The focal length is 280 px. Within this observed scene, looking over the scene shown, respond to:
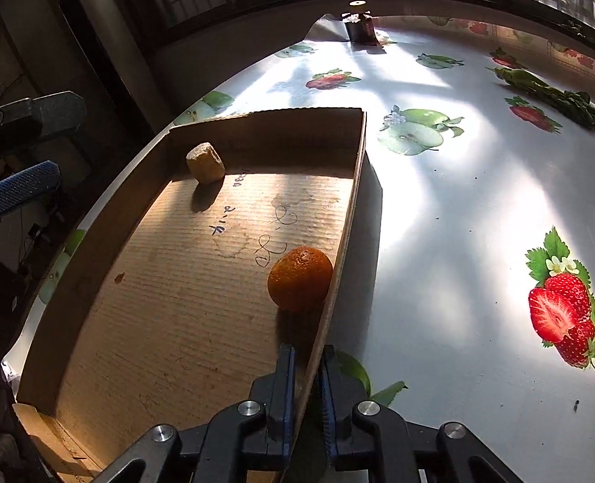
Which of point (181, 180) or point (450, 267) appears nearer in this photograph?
point (450, 267)

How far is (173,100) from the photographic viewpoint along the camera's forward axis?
1.660 m

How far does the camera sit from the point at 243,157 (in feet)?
0.804

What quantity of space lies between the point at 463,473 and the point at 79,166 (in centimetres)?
200.2

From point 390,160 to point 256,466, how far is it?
21.0cm

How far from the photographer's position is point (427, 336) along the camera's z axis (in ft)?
0.398

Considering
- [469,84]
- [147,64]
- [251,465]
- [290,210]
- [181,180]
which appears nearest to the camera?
[251,465]

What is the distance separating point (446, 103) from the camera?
249 millimetres

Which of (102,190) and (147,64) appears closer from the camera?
(102,190)

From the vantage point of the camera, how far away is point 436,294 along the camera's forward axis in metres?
0.133

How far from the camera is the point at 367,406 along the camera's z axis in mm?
71

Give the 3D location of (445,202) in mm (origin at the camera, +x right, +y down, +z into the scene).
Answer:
(98, -28, 169)

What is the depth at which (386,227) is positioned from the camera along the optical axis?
0.549 ft

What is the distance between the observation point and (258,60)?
1.275 metres

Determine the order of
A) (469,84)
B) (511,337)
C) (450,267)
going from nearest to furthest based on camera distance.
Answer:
1. (511,337)
2. (450,267)
3. (469,84)

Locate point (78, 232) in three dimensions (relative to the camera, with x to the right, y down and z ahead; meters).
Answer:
(-0.227, -0.018, 0.229)

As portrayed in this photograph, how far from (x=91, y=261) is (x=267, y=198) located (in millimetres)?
156

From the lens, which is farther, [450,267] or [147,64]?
[147,64]

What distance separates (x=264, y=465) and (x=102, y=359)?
0.160 m

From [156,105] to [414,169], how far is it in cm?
184.8

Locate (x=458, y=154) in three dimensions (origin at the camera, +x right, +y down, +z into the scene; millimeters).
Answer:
(128, -74, 195)

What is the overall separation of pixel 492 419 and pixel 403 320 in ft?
0.226

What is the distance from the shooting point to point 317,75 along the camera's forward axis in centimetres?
36.2
